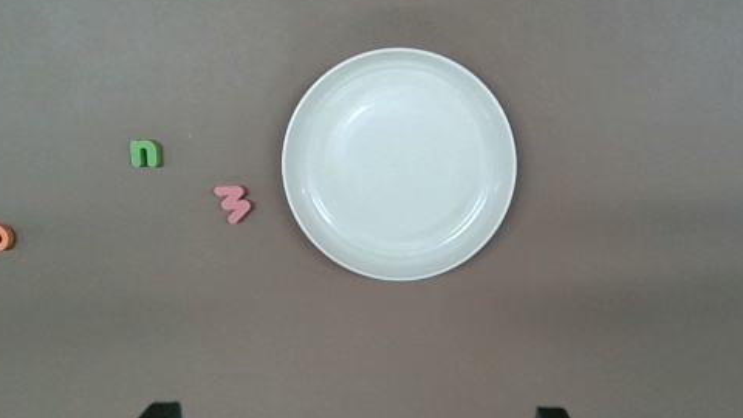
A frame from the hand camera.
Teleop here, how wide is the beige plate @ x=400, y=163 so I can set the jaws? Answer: around 200 mm
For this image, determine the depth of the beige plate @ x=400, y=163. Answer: around 527 mm
